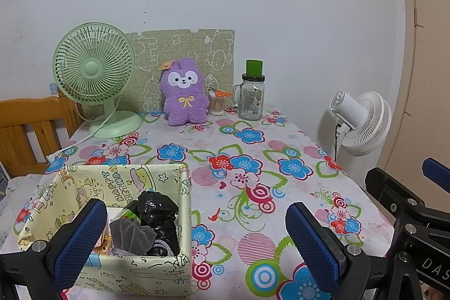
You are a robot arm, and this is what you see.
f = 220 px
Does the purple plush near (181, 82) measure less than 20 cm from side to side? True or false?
true

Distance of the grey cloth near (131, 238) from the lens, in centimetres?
Roughly 21.0 cm from the viewpoint.

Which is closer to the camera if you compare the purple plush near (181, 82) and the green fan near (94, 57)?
The green fan, I think.

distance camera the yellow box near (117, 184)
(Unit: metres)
0.303 m, roughly.

